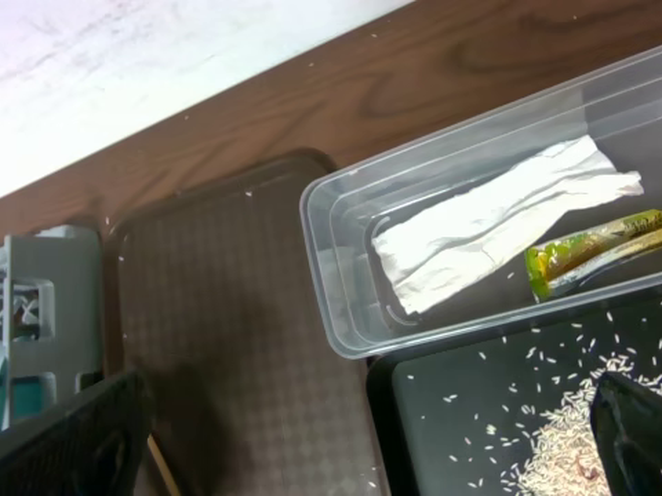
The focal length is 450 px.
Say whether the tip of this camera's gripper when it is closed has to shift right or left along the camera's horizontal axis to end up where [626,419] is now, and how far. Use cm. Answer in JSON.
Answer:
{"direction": "right", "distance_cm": 4.8}

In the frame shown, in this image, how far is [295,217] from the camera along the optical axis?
45.2 cm

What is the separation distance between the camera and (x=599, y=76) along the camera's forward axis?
28.8cm

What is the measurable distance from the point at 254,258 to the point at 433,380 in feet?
0.70

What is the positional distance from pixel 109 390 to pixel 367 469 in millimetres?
346

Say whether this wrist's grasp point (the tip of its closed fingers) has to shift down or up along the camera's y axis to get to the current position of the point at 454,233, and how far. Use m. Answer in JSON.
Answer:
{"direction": "up", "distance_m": 0.047}

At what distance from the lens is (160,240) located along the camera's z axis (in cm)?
52.0

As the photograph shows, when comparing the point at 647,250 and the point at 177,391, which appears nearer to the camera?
the point at 647,250

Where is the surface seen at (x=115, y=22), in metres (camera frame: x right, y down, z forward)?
(-0.190, -0.199, 0.406)

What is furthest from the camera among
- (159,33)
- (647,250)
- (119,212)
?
(119,212)

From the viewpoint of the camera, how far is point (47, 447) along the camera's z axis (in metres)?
0.07

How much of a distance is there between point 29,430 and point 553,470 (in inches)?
14.17

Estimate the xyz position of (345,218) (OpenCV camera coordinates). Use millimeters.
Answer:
(13, -25, 384)

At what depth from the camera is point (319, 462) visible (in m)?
0.40

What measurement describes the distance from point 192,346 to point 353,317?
0.726 ft

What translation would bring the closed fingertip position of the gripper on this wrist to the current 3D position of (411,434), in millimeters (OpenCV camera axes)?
(61, 123, 278)

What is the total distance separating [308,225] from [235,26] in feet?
0.77

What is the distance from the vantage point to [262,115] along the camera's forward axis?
0.49 meters

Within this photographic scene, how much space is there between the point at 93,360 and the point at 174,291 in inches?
4.84

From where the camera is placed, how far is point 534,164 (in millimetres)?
347

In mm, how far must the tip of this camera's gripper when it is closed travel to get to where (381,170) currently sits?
284

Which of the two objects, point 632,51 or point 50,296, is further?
point 50,296

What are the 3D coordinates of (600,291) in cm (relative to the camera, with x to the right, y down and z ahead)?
(18.1, 2.9, 28.6)

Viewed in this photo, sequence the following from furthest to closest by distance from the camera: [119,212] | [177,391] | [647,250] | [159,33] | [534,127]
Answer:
1. [119,212]
2. [177,391]
3. [159,33]
4. [534,127]
5. [647,250]

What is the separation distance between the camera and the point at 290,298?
0.44 meters

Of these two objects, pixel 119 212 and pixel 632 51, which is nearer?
pixel 632 51

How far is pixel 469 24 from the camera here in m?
0.41
